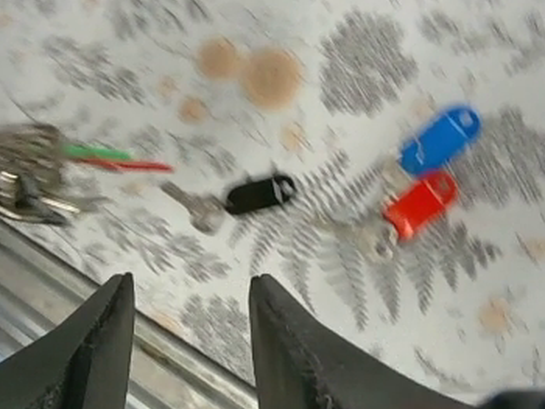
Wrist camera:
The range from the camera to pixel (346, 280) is 0.373 m.
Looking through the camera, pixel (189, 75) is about 0.414 m away.
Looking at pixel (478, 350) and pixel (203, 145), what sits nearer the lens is pixel (478, 350).
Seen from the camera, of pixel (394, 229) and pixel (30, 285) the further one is pixel (30, 285).
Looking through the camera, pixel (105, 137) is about 0.435 m away.
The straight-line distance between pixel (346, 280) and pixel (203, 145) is 0.129 m.
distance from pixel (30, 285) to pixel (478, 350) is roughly 0.316 m
